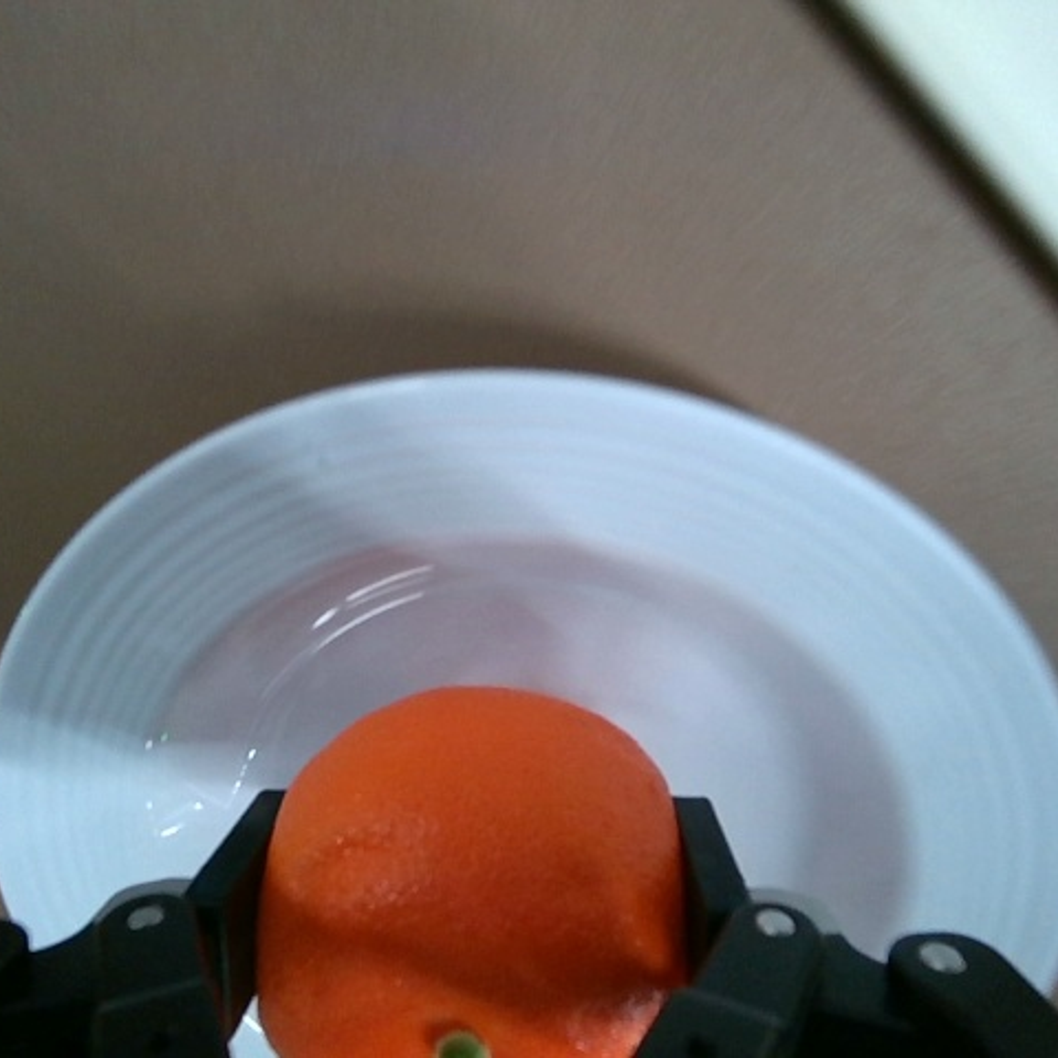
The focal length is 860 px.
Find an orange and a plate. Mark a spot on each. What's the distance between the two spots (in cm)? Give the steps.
Orange: pixel (474, 880), depth ≈ 11.6 cm
Plate: pixel (627, 549), depth ≈ 16.2 cm
Offset across the image ≈ 5.1 cm
Depth offset = 16.2 − 11.6 = 4.6 cm
Total distance = √(offset across the image² + depth offset²) = √(5.1² + 4.6²) = 6.9 cm
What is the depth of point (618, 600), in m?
0.169
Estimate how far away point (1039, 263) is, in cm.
14.6
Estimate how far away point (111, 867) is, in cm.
18.4
